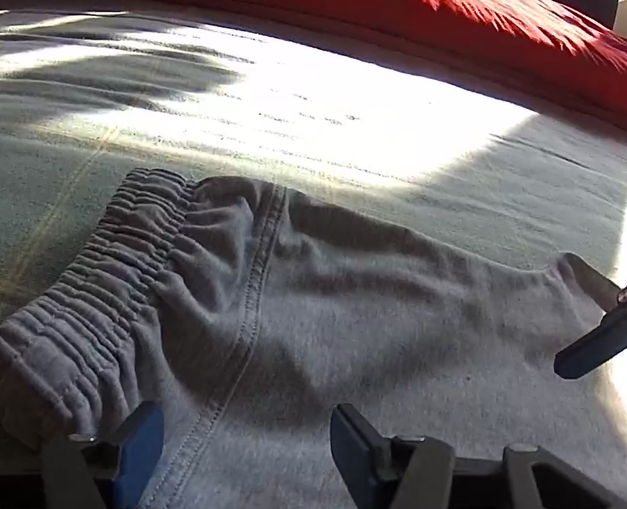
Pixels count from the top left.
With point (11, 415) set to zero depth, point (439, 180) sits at 0.290 m.
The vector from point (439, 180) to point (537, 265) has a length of 0.111 m.
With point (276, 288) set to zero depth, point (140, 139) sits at 0.101 m.
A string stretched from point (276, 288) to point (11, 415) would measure 0.130 m.
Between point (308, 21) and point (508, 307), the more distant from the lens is point (308, 21).
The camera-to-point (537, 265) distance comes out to 0.358 m.
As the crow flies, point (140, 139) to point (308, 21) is 0.458 m.
